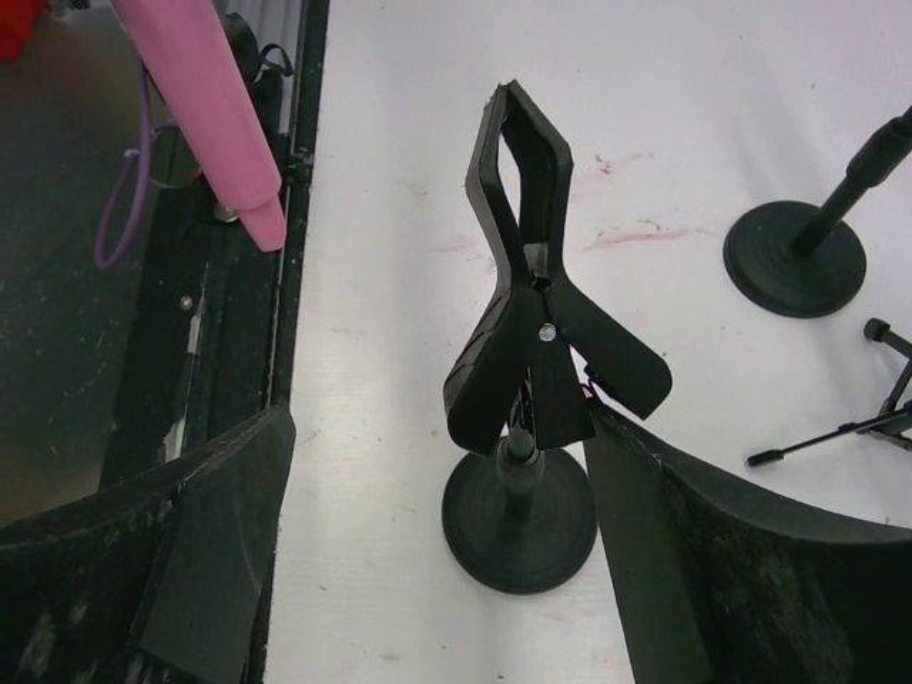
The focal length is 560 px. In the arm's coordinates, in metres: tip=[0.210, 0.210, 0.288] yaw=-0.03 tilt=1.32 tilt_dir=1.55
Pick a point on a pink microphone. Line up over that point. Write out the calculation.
Pink microphone: at (178, 34)
Where the gripper would land: (470, 538)
Error right in the picture ≈ -0.095 m
Error up in the picture ≈ 0.145 m
Picture right, in the arm's axes = (cos(yaw), sin(yaw)) = (cos(-0.03), sin(-0.03)) = (1.000, -0.030)
Picture up, in the arm's axes = (-sin(yaw), cos(yaw)) = (0.030, 1.000)
Move = error right × picture right + error up × picture up = -0.095 × (1.000, -0.030) + 0.145 × (0.030, 1.000) = (-0.091, 0.148) m
Target = tip + move = (0.210, 0.210) + (-0.091, 0.148) = (0.119, 0.358) m
Distance to move = √((-0.091)² + 0.148²) = 0.174 m
Lined up before moving (within 0.02 m)? 0.174 ≥ 0.02, so no
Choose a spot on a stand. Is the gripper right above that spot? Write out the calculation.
Stand: at (795, 262)
Where the gripper would land: (470, 538)
Error right in the picture ≈ 0.272 m
Error up in the picture ≈ 0.208 m
Picture right, in the arm's axes = (cos(yaw), sin(yaw)) = (cos(-0.03), sin(-0.03)) = (1.000, -0.030)
Picture up, in the arm's axes = (-sin(yaw), cos(yaw)) = (0.030, 1.000)
Move = error right × picture right + error up × picture up = 0.272 × (1.000, -0.030) + 0.208 × (0.030, 1.000) = (0.278, 0.200) m
Target = tip + move = (0.210, 0.210) + (0.278, 0.200) = (0.488, 0.410) m
Distance to move = √(0.278² + 0.200²) = 0.342 m
Lined up (within 0.02 m)? 0.342 ≥ 0.02, so no
